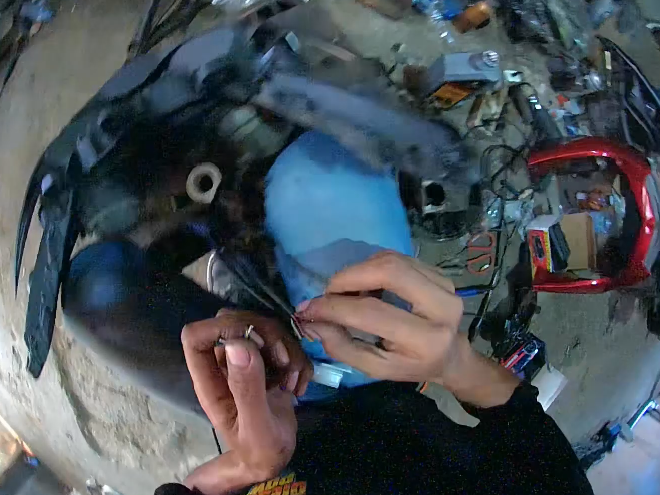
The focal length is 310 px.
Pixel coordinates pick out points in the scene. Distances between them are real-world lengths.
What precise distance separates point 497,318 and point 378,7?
33.26 inches

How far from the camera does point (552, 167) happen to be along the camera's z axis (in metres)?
0.703

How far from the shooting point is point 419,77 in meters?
0.612

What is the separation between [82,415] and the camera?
68.0 cm

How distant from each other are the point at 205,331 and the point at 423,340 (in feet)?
0.429

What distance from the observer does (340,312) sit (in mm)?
175

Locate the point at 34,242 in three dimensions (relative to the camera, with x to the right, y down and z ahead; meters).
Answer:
(-0.243, -0.001, 0.168)

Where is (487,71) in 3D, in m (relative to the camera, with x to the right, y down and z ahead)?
(0.300, -0.307, 0.439)

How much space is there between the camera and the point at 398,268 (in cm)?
18.1

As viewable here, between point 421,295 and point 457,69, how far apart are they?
18.77 inches

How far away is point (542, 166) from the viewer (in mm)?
688

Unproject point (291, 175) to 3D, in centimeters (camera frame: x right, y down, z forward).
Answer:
(-2.8, -5.3, 22.1)

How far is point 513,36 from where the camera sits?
1.963 feet

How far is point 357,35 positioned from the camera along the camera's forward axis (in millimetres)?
589

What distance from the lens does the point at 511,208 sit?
0.694 metres
